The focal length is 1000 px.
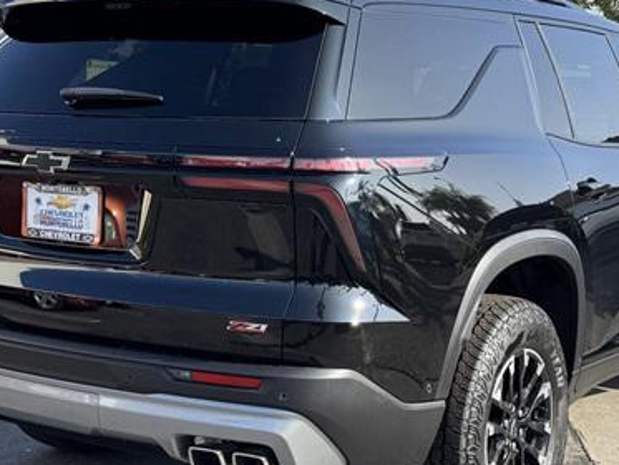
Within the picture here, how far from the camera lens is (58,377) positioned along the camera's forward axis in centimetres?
297

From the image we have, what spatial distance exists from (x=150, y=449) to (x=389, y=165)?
107 centimetres

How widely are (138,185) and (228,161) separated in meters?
0.31

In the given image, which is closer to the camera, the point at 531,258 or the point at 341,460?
the point at 341,460

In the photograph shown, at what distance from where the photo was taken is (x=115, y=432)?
9.39 ft

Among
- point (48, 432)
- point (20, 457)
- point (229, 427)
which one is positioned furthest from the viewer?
point (20, 457)

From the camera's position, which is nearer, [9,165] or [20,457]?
[9,165]

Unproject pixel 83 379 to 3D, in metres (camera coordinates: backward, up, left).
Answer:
(-2.92, -0.43, 0.66)

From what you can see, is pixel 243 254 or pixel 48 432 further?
pixel 48 432

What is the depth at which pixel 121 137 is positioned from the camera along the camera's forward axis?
2942mm

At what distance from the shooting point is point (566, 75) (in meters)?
3.96

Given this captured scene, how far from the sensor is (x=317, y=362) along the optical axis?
2.72 meters

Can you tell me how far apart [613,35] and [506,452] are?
2.07 meters

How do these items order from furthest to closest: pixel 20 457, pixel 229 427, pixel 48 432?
pixel 20 457, pixel 48 432, pixel 229 427

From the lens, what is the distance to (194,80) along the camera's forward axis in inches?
118

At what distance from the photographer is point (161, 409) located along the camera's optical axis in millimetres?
2776

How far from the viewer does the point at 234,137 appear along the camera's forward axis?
279cm

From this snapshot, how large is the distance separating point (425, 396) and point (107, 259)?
102 cm

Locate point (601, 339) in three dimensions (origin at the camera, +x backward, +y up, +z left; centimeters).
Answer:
(-399, -43, -116)

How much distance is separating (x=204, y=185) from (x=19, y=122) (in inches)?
30.5

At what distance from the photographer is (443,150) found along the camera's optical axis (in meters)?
3.07

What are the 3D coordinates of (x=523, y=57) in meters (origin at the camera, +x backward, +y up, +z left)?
(-3.69, 0.65, -0.79)

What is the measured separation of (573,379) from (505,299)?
64cm
